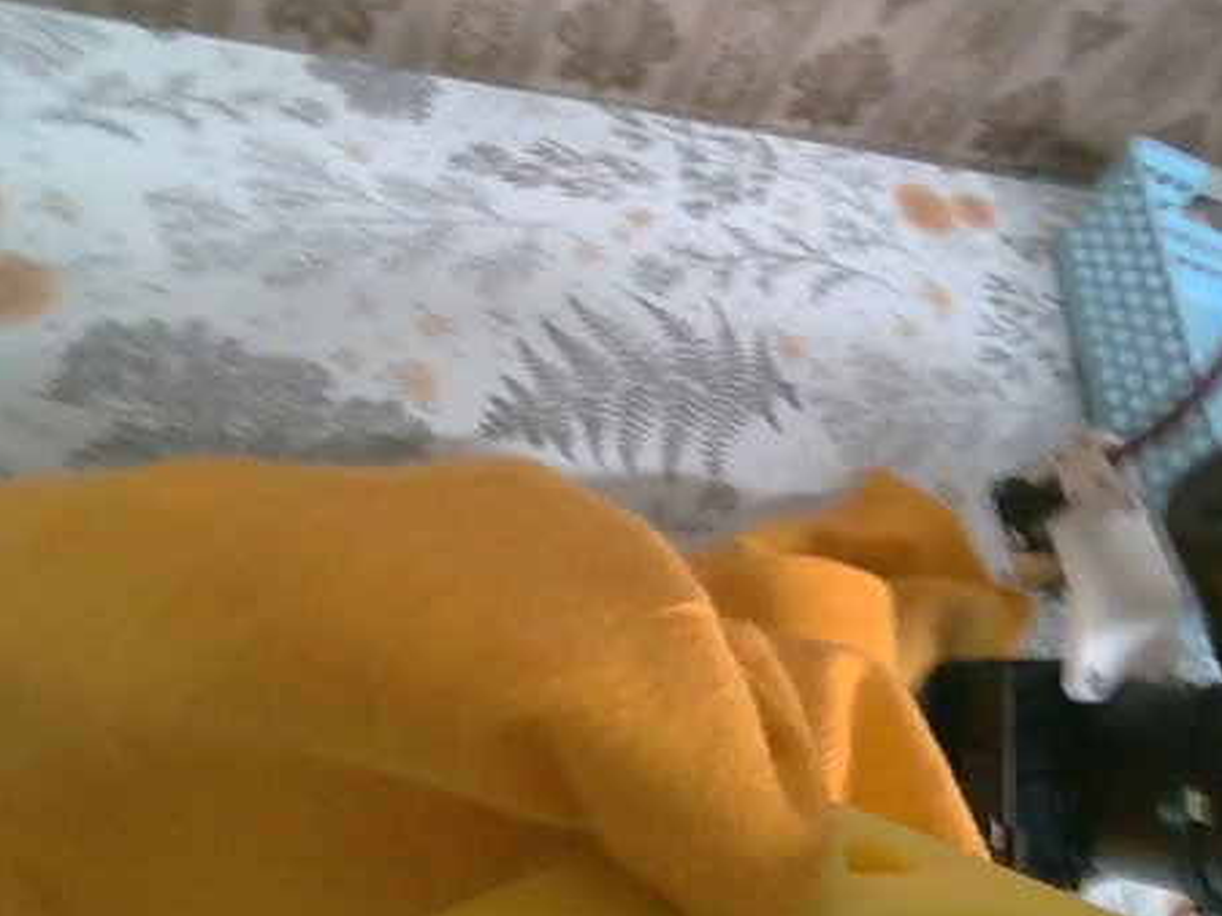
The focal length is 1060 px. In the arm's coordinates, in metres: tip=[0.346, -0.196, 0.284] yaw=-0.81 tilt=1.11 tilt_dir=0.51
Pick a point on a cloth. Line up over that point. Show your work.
Cloth: at (491, 630)
Spot straight below the gripper: (763, 854)
Gap right in the picture ≈ -0.029 m
Gap up in the picture ≈ 0.012 m
Picture right, in the arm's axes = (cos(yaw), sin(yaw)) = (cos(-0.81), sin(-0.81)) = (0.689, -0.724)
Picture up, in the arm's axes = (-sin(yaw), cos(yaw)) = (0.724, 0.689)
Move = gap right * picture right + gap up * picture up = -0.029 * (0.689, -0.724) + 0.012 * (0.724, 0.689) = (-0.011, 0.029) m
New position = tip + move = (0.346, -0.196) + (-0.011, 0.029) = (0.335, -0.167) m
Length of the move = sqrt((-0.011)^2 + 0.029^2) = 0.031 m
Already lined up (within 0.02 m)? 0.031 >= 0.02, so no
